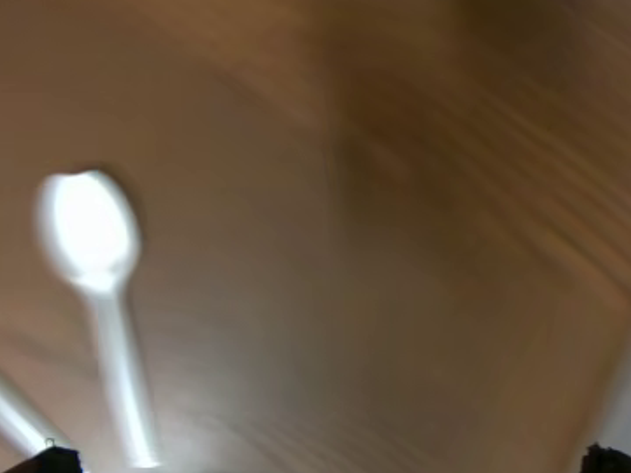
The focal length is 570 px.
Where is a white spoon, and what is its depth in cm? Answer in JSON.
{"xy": [86, 219], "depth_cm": 32.0}
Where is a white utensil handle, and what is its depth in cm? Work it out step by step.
Position in the image: (121, 368)
Edges: (102, 293), (145, 466)
Apparent span = √((145 - 102)² + (466 - 293)²) = 178 px
True span ≈ 10.3 cm
Depth = focal length · true span / apparent span = 570 · 10.3 / 178 = 33.0 cm
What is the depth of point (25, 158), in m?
0.321
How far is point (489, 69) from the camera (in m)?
0.338
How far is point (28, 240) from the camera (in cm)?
32.2
